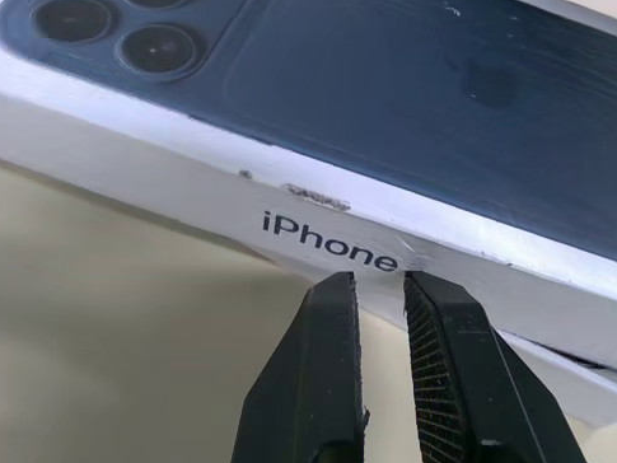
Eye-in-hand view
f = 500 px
Point (291, 150) and the white box at (588, 382): distance? Answer in a sentence. If something is missing from the image, reply "missing".
Answer:
Between point (291, 150) and the white box at (588, 382), the distance is 8.2 centimeters.
What's the as-the-crow-flies distance from point (331, 160) to point (40, 55)? Answer in a sentence.
Answer:
The estimated distance from point (40, 55) to point (331, 160) is 6.1 centimeters.
Is point (508, 127) out past 5 centimeters from the camera?
Answer:
yes
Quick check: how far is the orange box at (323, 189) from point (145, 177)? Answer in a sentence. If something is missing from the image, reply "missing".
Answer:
missing
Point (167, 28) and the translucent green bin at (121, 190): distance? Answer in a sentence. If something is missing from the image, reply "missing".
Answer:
missing
